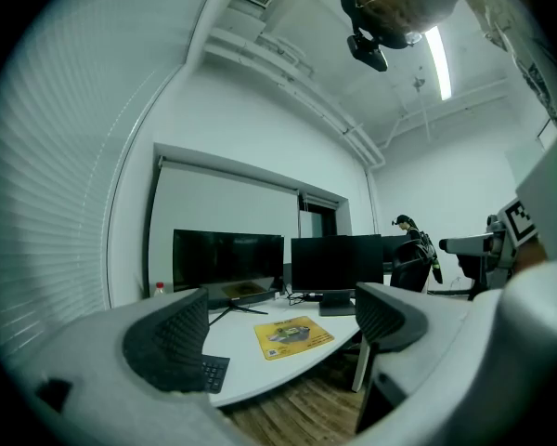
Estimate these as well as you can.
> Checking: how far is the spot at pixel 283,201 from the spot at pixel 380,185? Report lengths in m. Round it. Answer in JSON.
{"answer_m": 2.50}
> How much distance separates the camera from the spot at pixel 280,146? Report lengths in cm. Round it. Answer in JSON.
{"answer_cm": 128}
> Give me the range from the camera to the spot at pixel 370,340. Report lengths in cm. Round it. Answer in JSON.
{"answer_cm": 8}
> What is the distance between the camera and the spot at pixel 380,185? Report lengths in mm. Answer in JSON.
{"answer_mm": 2556}
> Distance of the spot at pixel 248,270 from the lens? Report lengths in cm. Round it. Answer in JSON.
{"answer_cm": 74}
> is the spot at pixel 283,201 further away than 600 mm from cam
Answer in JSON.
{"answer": true}
